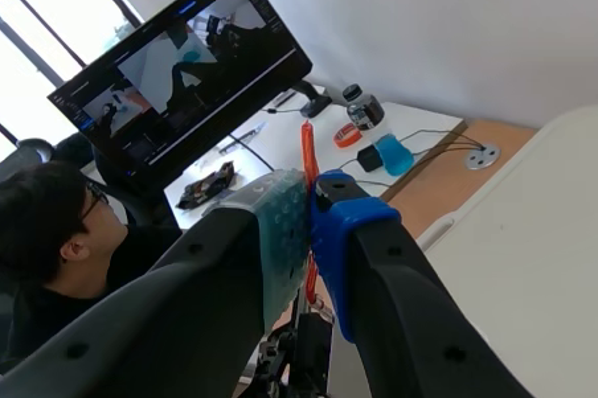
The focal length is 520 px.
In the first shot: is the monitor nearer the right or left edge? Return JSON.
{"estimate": "left"}
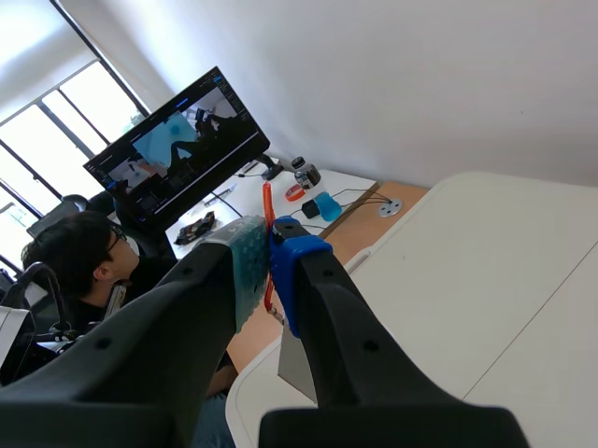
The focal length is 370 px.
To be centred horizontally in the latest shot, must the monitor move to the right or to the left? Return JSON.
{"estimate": "right"}
